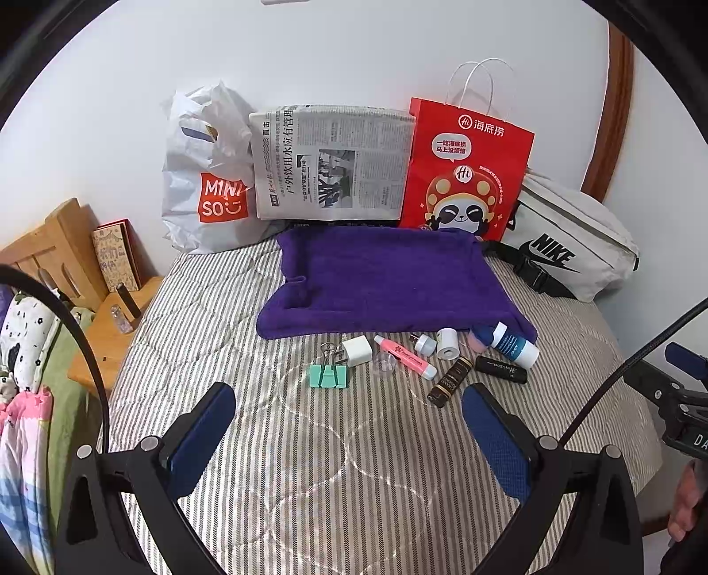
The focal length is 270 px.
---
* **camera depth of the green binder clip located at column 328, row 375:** 29.7cm
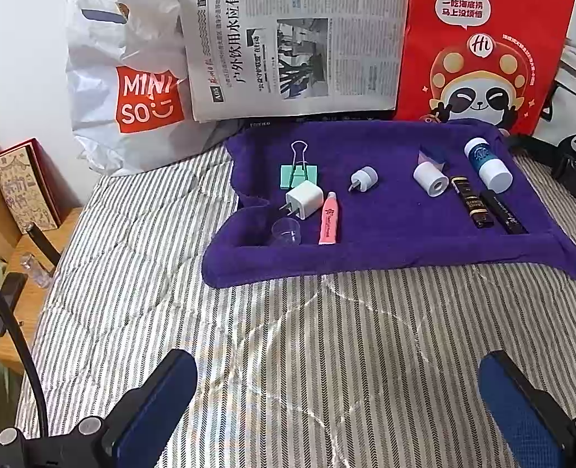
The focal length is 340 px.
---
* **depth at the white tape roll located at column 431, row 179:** 34.8cm
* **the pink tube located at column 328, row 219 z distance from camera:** 33.7cm
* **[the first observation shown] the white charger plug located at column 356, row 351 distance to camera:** 30.9cm
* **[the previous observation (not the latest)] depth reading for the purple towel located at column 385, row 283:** 41.9cm
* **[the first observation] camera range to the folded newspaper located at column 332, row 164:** 41.1cm
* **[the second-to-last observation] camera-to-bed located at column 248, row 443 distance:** 24.4cm
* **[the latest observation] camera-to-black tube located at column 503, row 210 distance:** 32.6cm
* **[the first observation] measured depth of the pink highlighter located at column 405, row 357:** 32.0cm
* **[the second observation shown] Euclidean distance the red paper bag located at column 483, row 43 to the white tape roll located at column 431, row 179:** 20.6cm
